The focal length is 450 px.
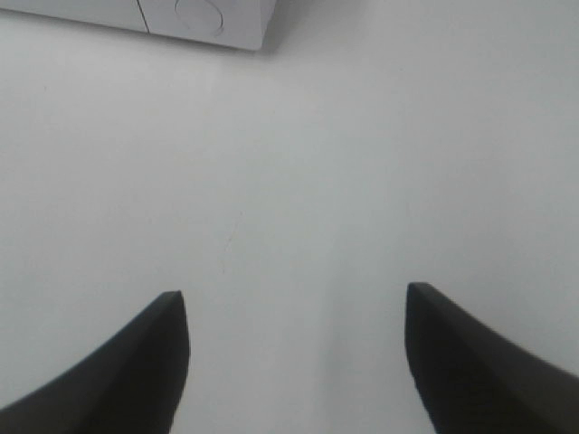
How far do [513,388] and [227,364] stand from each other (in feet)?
0.792

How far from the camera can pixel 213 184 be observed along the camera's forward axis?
335mm

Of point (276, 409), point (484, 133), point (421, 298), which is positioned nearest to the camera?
point (421, 298)

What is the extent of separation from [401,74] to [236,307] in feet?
0.755

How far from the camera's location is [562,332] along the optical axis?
0.993 ft

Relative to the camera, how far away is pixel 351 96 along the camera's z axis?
36.7cm

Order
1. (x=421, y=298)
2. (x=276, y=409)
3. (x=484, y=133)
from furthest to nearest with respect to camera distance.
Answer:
(x=484, y=133)
(x=276, y=409)
(x=421, y=298)

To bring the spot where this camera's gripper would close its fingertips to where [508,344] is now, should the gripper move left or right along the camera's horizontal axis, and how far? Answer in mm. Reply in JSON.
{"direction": "right", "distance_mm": 42}

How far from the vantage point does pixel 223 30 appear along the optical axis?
35.1cm

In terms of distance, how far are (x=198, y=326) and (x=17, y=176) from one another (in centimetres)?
17.5

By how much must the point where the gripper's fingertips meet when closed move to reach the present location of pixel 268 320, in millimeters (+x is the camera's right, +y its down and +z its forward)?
(-14, 48, 179)

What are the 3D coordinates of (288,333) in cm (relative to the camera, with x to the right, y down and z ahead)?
(-0.1, 8.7, 29.7)

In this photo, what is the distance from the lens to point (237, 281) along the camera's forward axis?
309 mm

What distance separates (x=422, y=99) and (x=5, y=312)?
13.29 inches

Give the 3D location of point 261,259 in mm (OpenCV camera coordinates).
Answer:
(-20, 42, 315)

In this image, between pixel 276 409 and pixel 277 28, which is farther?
pixel 277 28

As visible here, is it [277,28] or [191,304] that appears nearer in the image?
[191,304]

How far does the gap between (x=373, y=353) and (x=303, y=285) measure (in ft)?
0.205

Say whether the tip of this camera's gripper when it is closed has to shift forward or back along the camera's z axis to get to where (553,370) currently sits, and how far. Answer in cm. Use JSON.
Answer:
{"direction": "back", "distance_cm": 4.2}

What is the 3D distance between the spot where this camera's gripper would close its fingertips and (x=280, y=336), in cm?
18.5

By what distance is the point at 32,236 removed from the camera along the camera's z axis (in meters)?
0.316

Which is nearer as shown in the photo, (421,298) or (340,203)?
(421,298)

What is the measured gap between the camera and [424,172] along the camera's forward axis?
34.4 centimetres

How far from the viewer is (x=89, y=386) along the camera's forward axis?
0.074m

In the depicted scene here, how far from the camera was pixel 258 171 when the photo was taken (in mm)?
340

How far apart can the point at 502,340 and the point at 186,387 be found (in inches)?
9.35

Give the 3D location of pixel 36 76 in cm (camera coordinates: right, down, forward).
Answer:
(-20.2, -9.9, 36.5)
